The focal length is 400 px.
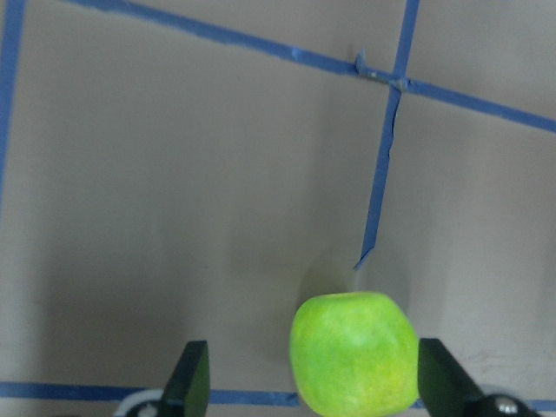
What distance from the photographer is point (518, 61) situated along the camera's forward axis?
0.320m

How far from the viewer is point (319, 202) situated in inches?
11.35

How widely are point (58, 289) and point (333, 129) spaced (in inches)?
8.25

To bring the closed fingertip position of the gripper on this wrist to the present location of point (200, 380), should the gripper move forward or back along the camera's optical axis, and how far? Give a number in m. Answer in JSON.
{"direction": "back", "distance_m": 0.025}

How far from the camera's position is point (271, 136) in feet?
0.906

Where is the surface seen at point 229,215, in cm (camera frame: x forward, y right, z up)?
(27.4, -3.4, -0.3)

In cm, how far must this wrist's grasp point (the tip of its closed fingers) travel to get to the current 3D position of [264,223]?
13.1

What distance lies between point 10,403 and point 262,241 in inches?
7.43

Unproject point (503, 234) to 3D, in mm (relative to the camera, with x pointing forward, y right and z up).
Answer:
(328, 182, -20)

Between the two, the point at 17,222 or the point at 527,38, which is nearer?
the point at 17,222

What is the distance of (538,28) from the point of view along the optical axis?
0.322m

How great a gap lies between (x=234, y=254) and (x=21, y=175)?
0.139m

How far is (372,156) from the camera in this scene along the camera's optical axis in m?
0.295

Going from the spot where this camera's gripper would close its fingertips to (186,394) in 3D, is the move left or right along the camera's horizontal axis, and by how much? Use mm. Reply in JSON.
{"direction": "left", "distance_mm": 39}

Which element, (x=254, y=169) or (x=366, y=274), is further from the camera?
(x=366, y=274)

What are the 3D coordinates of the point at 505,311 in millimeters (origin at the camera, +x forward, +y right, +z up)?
(335, 187, -85)

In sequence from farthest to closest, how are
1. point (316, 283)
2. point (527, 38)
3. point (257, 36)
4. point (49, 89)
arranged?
point (527, 38)
point (316, 283)
point (257, 36)
point (49, 89)

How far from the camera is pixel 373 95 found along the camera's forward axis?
0.292m

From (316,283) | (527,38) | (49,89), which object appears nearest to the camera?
(49,89)

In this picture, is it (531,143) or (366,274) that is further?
(531,143)

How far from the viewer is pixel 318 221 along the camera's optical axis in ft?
0.949

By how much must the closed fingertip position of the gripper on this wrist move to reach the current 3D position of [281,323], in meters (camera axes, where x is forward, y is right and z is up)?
(0.129, -0.011, -0.024)

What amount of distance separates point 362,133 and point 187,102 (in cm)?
12.5

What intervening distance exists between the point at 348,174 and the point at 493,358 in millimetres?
203

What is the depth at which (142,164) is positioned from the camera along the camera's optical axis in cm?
25.8

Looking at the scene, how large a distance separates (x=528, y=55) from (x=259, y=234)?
25.9cm

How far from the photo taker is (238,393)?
285 mm
